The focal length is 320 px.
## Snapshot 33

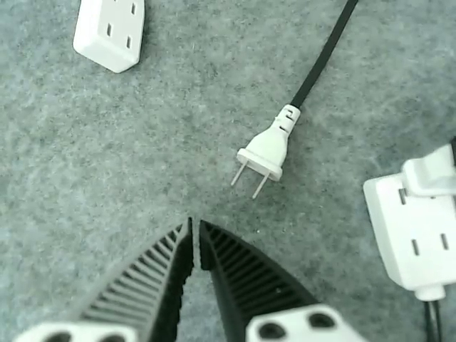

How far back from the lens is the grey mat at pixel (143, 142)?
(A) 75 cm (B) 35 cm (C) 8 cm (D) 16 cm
D
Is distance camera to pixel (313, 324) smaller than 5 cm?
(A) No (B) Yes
A
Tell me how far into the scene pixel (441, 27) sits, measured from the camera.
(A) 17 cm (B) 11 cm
A
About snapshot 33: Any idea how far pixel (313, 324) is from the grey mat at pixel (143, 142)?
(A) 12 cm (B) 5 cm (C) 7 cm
A
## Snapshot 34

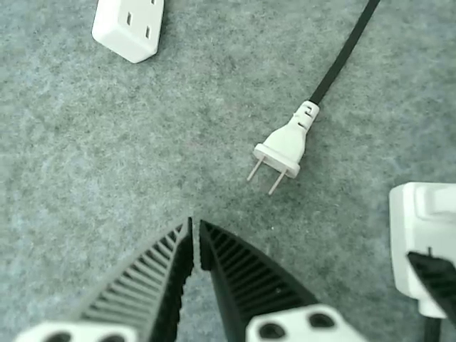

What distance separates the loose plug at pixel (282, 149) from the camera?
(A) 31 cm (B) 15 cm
B
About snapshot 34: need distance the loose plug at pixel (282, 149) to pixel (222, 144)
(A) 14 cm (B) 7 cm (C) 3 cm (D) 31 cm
C
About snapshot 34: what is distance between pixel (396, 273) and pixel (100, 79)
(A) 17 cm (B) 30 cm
A
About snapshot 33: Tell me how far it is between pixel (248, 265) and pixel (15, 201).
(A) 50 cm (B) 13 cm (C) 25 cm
B
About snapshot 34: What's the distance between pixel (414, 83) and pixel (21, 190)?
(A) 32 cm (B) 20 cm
B
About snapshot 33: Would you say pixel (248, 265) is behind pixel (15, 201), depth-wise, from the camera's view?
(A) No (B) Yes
A
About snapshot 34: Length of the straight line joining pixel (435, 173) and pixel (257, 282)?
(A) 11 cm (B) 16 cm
A
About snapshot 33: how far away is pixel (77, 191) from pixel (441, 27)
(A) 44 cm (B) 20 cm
B
